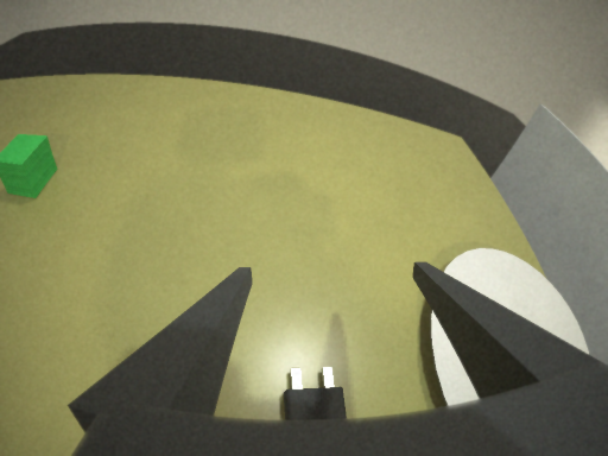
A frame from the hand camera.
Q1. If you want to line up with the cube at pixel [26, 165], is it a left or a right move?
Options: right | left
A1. left

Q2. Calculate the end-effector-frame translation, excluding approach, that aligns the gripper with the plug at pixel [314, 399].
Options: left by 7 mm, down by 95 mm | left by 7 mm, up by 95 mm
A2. left by 7 mm, down by 95 mm

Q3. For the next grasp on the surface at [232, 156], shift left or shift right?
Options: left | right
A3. left

